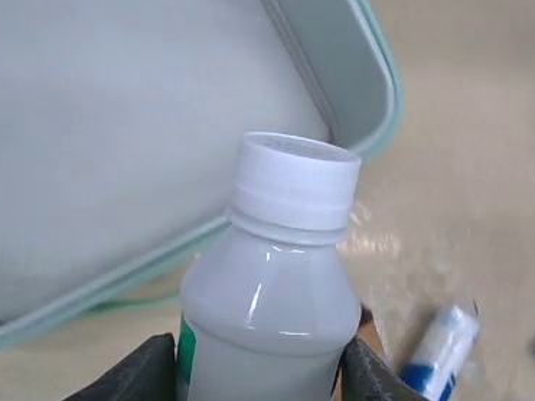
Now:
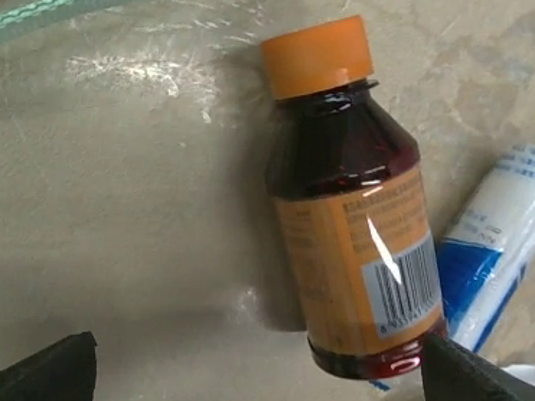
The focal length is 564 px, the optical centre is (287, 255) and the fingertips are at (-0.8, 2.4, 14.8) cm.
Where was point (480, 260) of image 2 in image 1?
[424, 373]
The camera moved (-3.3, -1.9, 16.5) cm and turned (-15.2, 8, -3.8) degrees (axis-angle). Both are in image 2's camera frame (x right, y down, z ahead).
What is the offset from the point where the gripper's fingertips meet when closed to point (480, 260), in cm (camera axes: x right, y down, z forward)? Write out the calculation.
Match in image 1: (424, 373)
Lens distortion: small
Without the rotation = (424, 373) rotated by (15.2, -8, 3.8) degrees = (338, 226)
Disparity in x = 338 - 480 = -142 px
Pixels from centre = 338 - 287 = 51 px
Depth = (focal length * move right - pixels from centre * move ahead) / disparity = (564 * (-3.3) - 51 * 16.5) / (-142) = (-1861.2 - 841.5) / (-142) = -2702.7 / (-142) = 19.0 cm
Right of the camera = (x - centre x) * depth / focal length = (480 - 287) * 19.0 / 564 = 6.5 cm
Down from the camera = (y - centre y) * depth / focal length = (260 - 255) * 19.0 / 564 = 0.2 cm
From the fingertips = (right, down, depth) - fingertips = (6.5, 0.2, 19.0) - (-0.8, 2.4, 14.8) = (7.3, -2.2, 4.2) cm
Between the fingers? no
